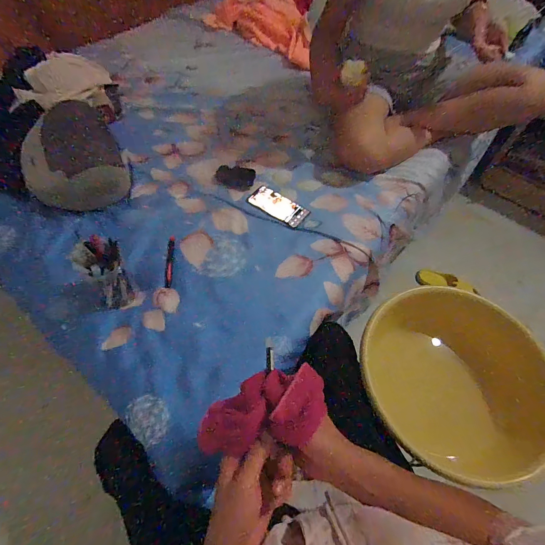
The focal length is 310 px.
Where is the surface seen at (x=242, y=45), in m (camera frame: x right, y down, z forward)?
(-0.128, -0.958, 1.304)

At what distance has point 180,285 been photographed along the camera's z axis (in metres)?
0.670

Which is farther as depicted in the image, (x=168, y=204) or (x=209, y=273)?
(x=168, y=204)

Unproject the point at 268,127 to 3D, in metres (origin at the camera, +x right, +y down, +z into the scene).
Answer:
(-0.013, -0.467, 0.992)

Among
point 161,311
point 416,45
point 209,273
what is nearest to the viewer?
point 161,311

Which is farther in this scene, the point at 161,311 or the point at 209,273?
the point at 209,273

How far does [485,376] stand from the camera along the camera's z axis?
648 mm

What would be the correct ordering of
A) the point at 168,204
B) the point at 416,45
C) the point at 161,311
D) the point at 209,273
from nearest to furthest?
the point at 161,311, the point at 209,273, the point at 168,204, the point at 416,45

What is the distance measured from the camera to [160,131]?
3.351ft

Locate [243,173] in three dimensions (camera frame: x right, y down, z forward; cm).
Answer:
(-8.4, -28.8, 89.5)

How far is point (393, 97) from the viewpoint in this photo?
98.4cm

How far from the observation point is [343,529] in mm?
312

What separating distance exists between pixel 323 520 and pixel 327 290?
432 millimetres

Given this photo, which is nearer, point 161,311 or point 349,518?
point 349,518

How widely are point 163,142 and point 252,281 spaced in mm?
602

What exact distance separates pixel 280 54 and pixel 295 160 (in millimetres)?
726

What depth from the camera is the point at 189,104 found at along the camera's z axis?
1118 mm

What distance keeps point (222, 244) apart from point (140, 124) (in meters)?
0.610

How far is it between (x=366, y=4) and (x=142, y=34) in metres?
0.830

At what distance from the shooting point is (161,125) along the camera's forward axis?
3.401 feet

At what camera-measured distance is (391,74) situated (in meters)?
0.962

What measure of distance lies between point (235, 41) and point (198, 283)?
3.802 ft

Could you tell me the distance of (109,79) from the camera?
1110 millimetres
